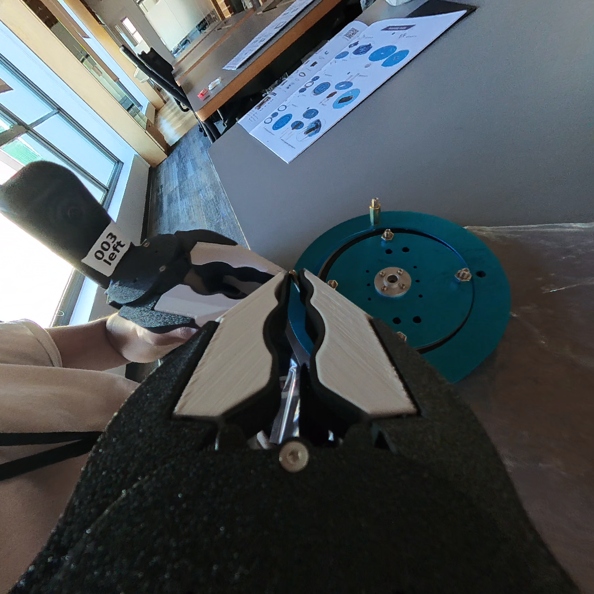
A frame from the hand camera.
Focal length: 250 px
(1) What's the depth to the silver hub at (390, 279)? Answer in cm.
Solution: It's roughly 14.4 cm from the lens.
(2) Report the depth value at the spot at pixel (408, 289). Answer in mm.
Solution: Depth: 137 mm.
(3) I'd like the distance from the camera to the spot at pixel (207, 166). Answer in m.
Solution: It's about 2.932 m away.
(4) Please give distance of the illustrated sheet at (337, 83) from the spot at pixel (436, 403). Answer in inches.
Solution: Looks like 19.4 in.
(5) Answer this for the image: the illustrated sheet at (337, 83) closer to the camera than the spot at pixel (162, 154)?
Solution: yes
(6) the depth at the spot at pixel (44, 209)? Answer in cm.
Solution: The camera is 14.7 cm from the spot at pixel (44, 209).
